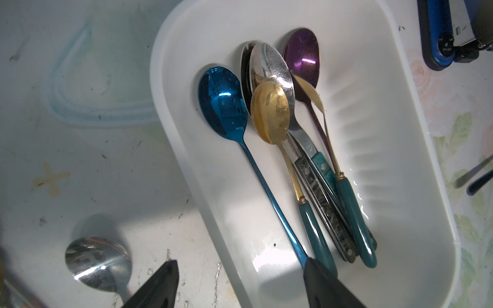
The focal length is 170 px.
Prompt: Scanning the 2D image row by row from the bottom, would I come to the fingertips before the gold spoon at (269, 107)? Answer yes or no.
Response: Yes.

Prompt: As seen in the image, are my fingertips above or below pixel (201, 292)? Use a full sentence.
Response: The fingertips appear above pixel (201, 292) in the image.

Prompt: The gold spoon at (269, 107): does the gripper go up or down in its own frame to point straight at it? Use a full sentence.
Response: In the end effector's frame, pointing straight at the gold spoon at (269, 107) requires the gripper to move up.

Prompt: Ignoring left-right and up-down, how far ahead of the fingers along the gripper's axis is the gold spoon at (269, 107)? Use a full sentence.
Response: The gripper's remaining advance to be level with the gold spoon at (269, 107) is 7 centimetres.

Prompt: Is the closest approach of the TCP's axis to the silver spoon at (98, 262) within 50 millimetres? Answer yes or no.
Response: no

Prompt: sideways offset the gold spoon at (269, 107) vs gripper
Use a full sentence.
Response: Relative to the jaws, the side-to-side position of the gold spoon at (269, 107) is 2 centimetres right.

